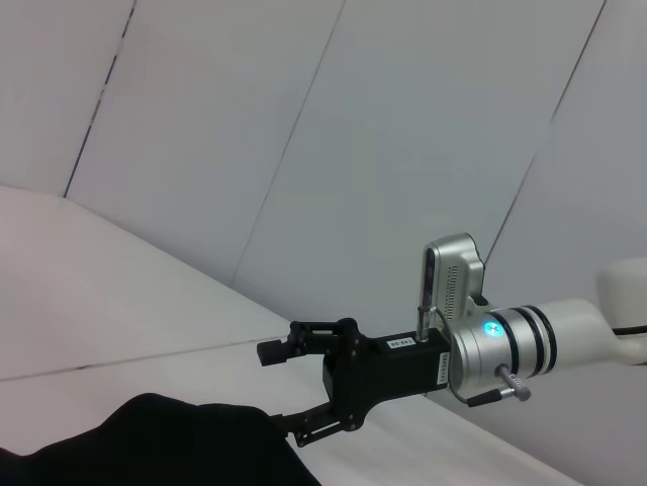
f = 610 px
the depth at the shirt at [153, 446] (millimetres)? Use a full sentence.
Relative to the camera, the shirt at [153, 446] sits at a depth of 460 mm.
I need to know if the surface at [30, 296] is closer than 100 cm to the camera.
yes
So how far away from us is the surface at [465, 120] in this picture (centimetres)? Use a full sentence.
The surface at [465, 120] sits 91.1 cm from the camera.
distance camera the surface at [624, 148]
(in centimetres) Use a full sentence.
The surface at [624, 148] is at a depth of 84.0 cm.
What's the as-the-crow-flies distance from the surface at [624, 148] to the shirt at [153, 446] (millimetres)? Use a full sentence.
As the crow flies, the surface at [624, 148] to the shirt at [153, 446] is 715 mm.
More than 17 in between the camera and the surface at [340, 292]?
yes
